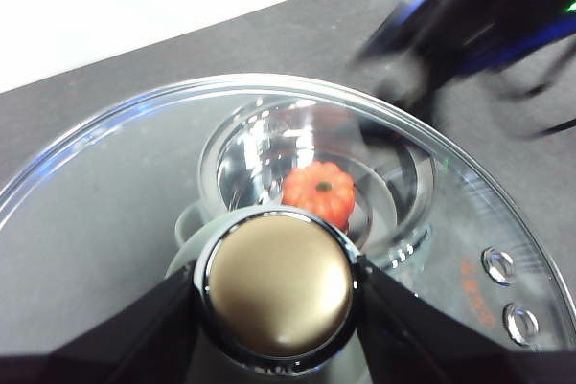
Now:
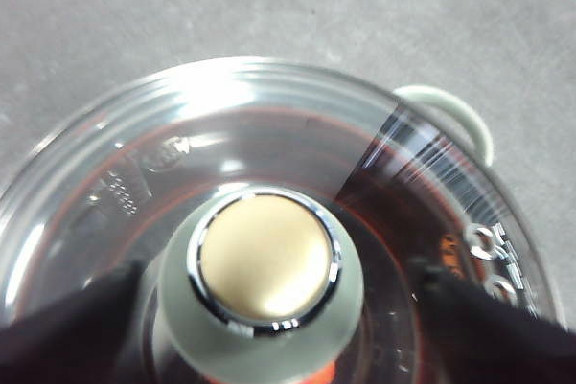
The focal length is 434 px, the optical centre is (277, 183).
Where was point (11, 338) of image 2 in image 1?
on the gripper
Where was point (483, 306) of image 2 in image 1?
on the gripper
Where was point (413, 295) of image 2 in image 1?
on the gripper
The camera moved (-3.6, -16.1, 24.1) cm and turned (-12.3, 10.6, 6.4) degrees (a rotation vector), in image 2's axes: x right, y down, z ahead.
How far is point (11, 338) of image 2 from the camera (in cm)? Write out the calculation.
In image 1: it moves with the camera, so can't triangulate
Estimated depth ≈ 8.4 cm
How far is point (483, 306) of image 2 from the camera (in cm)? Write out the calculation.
In image 1: it moves with the camera, so can't triangulate
Estimated depth ≈ 9.6 cm
